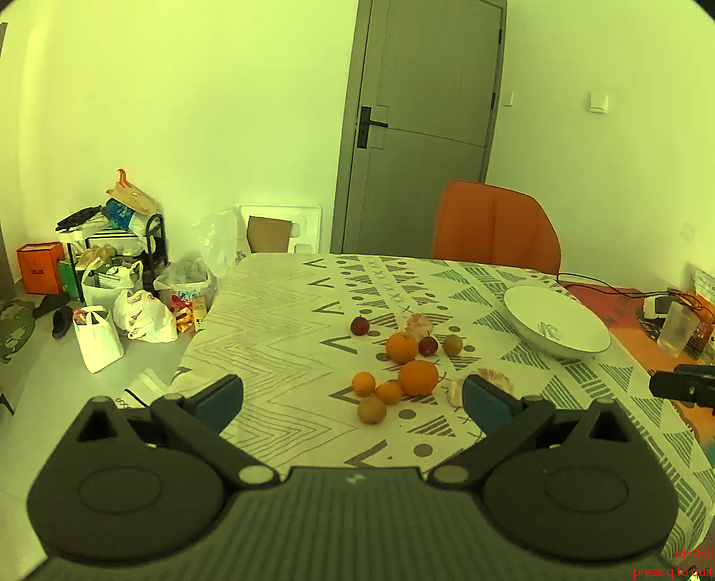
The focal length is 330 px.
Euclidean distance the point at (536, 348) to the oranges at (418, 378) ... 0.2 m
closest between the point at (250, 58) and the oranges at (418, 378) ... the oranges at (418, 378)
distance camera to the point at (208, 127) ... 1.5 m
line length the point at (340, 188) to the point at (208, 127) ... 0.8 m
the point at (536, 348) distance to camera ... 0.4 m
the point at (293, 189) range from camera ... 1.7 m
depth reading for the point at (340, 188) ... 1.8 m
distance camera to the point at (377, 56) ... 1.4 m
